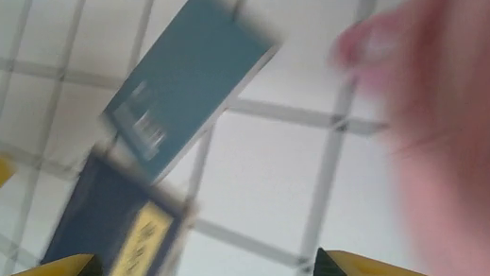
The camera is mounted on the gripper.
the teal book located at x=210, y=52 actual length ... 14.5 centimetres.
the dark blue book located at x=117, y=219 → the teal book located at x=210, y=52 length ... 16.6 centimetres.
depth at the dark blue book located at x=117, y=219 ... 33.0 centimetres.
